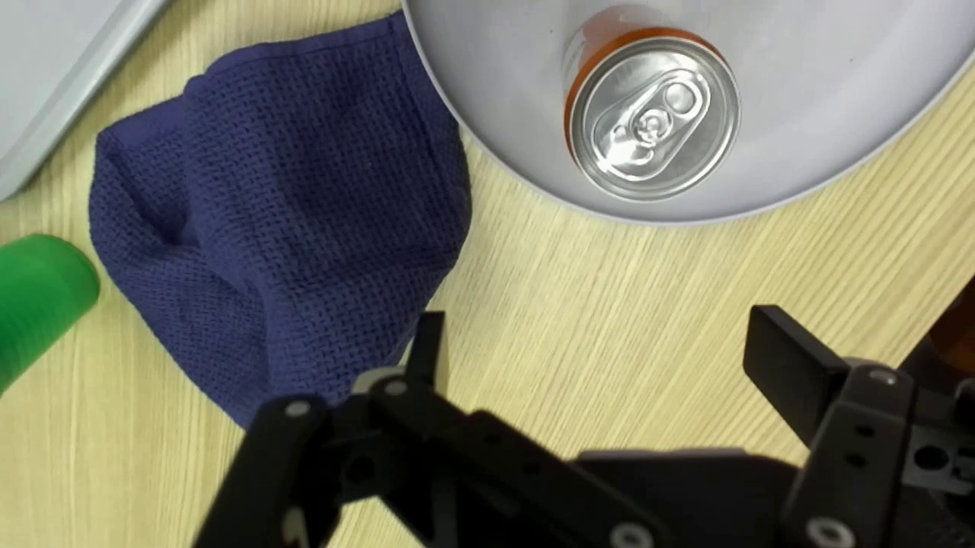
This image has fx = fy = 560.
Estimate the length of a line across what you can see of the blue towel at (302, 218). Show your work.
Real span ≈ 20.3 cm
Opposite edges: (131, 302), (459, 142)
Span in the image = √((459 - 131)² + (302 - 142)²) = 365 px
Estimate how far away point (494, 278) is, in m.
0.333
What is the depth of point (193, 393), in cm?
39.5
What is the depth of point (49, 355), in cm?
38.9
